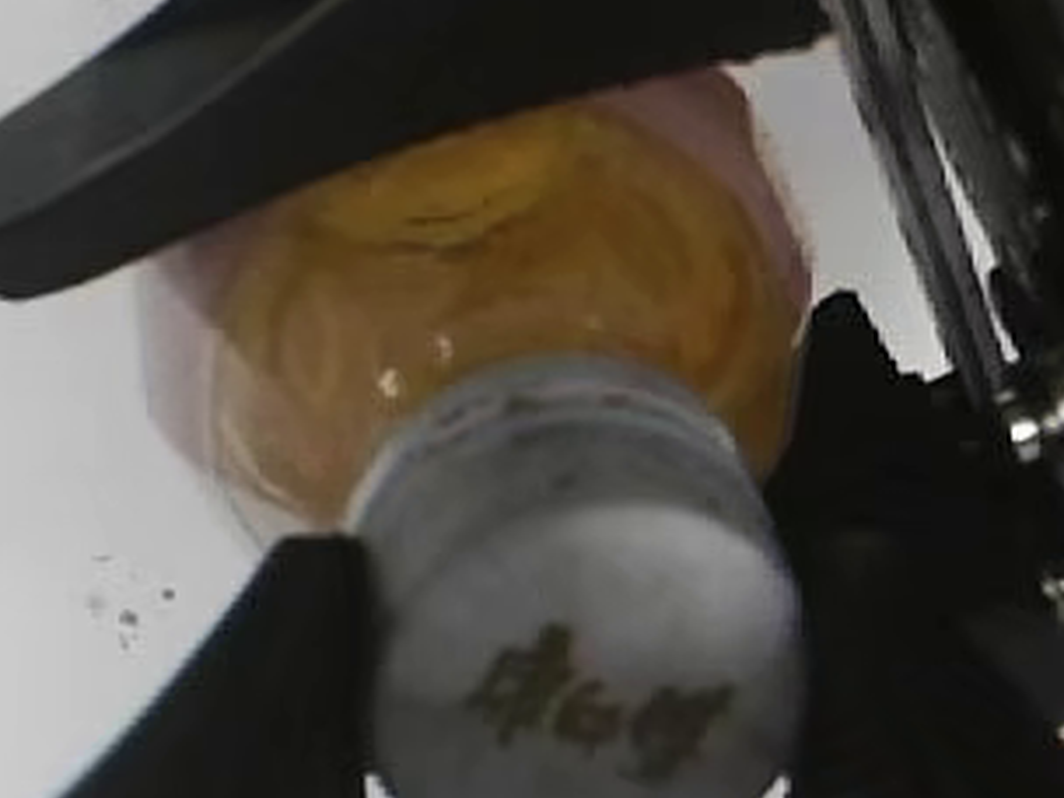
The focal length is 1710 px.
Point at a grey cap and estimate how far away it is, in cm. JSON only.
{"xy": [579, 666], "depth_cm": 10.8}
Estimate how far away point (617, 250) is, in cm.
14.5
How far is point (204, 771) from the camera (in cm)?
8.8
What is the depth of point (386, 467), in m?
0.120
